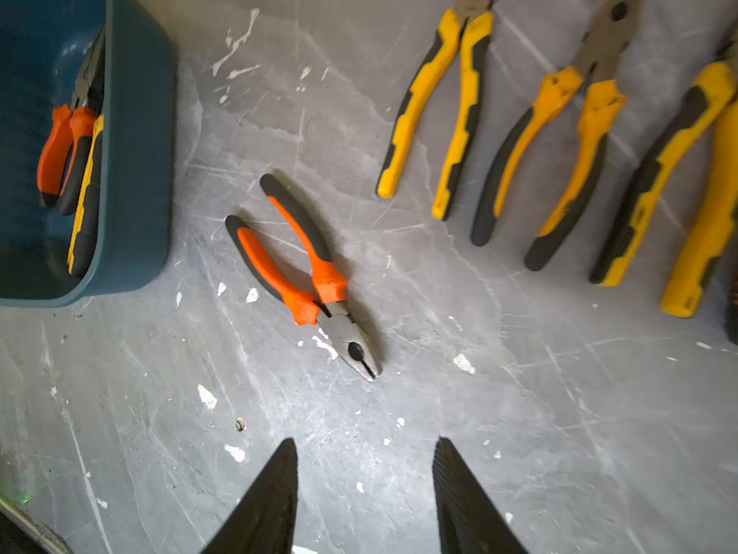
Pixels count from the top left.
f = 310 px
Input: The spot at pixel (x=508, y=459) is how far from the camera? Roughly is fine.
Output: 205 mm.
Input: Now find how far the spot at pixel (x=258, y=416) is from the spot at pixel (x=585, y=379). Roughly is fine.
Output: 230 mm.
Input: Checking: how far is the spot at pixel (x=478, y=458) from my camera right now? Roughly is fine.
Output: 209 mm.
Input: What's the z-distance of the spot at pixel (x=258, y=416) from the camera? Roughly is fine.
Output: 243 mm.
